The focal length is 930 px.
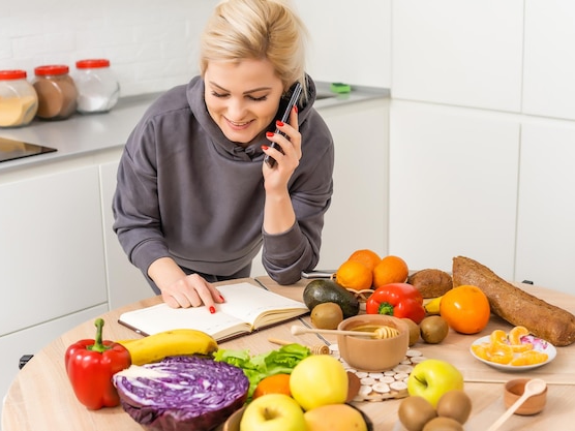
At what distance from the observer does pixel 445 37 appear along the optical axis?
305 centimetres

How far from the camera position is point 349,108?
3.19 m

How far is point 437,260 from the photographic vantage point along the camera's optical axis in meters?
3.26

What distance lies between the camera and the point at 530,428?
1.31 meters

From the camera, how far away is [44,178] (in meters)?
2.45

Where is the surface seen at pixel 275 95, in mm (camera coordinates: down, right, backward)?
(-243, -24, -1883)

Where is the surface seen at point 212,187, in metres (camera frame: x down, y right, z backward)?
(-0.06, -0.17, -2.13)

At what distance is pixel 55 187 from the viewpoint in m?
2.48

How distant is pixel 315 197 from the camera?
6.87 ft

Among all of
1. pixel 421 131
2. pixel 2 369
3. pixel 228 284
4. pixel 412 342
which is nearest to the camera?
pixel 412 342

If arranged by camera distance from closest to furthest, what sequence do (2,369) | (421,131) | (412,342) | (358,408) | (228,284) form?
(358,408) < (412,342) < (228,284) < (2,369) < (421,131)

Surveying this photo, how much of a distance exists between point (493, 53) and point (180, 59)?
117 cm

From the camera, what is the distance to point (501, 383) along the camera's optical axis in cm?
146

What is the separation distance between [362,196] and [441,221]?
0.30 meters

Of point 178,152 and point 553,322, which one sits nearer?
point 553,322

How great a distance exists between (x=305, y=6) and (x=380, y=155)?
2.09 feet

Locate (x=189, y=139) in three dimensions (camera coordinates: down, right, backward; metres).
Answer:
(-0.17, -0.22, -2.07)

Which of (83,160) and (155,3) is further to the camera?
(155,3)

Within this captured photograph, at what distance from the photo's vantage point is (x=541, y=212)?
2.88m

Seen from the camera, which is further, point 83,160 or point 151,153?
point 83,160

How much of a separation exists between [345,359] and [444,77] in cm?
179

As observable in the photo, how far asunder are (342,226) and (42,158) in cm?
119

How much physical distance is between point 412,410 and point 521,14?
1885 millimetres
